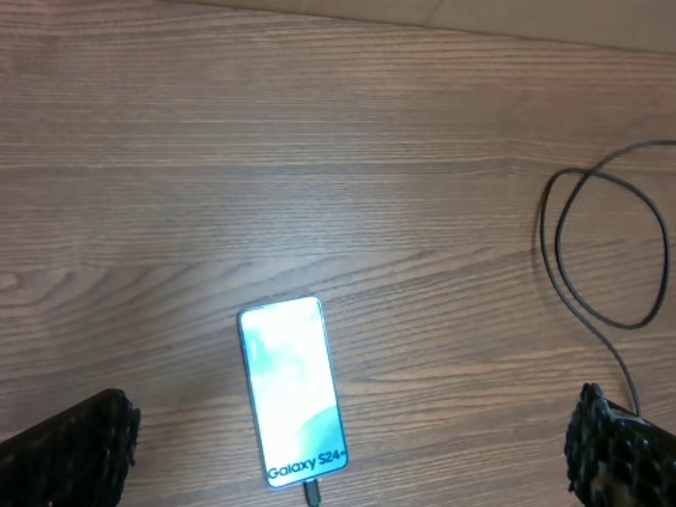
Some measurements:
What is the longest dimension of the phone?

6 inches

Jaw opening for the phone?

3 inches

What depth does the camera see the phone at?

16 inches

